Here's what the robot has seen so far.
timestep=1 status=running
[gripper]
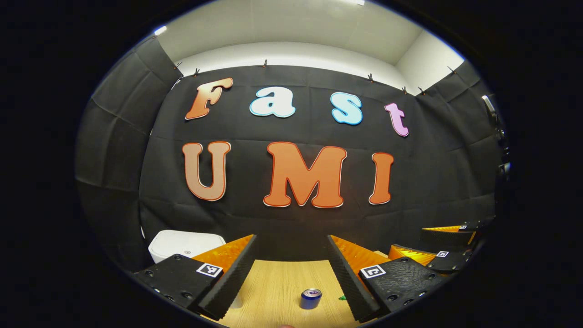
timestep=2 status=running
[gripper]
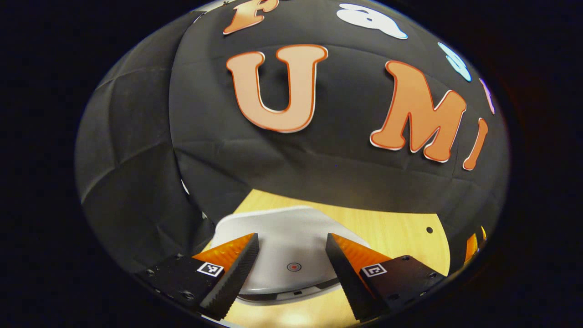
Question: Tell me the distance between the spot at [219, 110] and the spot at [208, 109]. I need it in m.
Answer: 0.047

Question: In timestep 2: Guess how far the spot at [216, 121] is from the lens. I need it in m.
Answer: 0.427

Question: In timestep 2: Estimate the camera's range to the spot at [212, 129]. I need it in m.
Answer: 0.446

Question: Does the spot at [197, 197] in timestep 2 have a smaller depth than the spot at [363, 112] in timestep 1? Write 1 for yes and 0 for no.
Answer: 0

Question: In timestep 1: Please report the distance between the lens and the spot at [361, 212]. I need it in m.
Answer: 0.312

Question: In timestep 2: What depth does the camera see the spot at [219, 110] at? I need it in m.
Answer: 0.403

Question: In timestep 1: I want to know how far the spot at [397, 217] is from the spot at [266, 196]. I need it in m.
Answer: 0.382

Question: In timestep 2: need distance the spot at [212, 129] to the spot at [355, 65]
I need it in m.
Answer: 0.494

